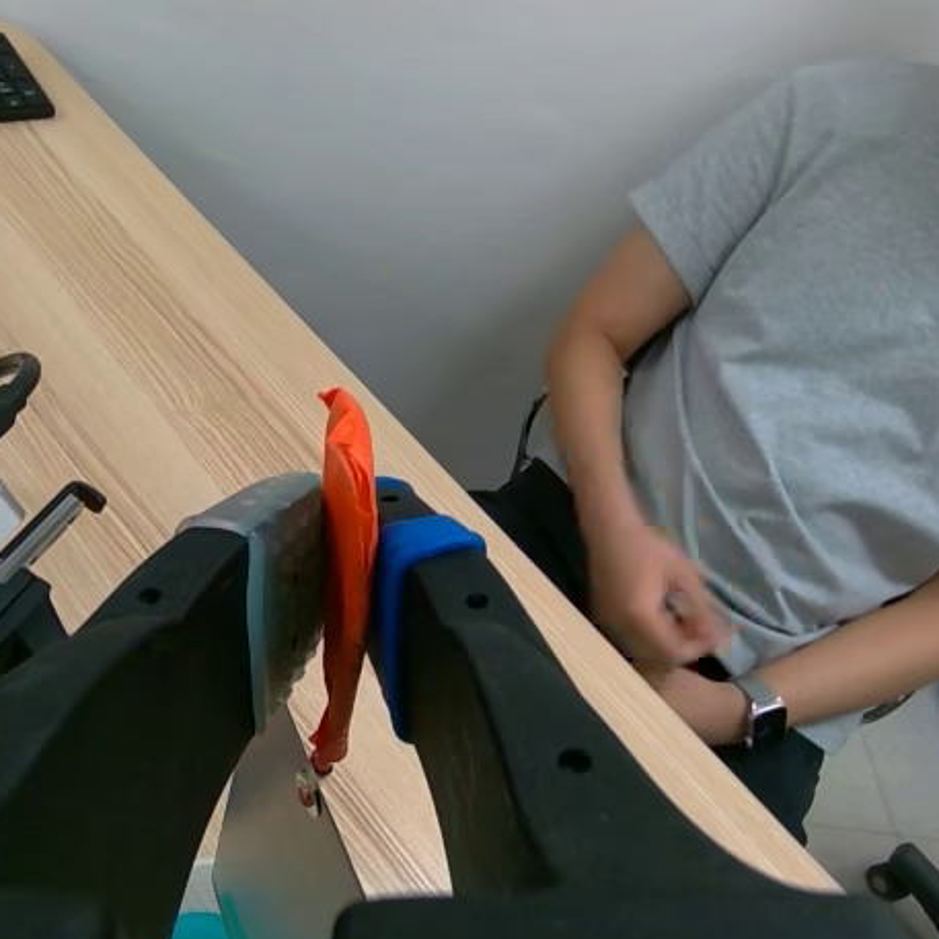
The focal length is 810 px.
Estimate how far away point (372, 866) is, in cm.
40.9
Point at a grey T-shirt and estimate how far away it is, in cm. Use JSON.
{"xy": [843, 420], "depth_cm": 69.0}
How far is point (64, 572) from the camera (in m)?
0.454
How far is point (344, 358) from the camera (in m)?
1.097
